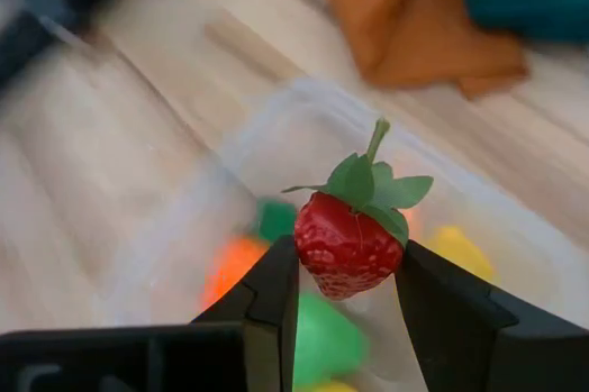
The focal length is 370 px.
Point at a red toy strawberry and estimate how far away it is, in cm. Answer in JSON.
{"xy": [351, 225], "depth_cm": 9.4}
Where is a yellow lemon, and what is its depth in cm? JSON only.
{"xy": [449, 244], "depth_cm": 18.5}
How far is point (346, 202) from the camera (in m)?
0.097
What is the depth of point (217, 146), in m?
0.282
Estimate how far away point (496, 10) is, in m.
0.219
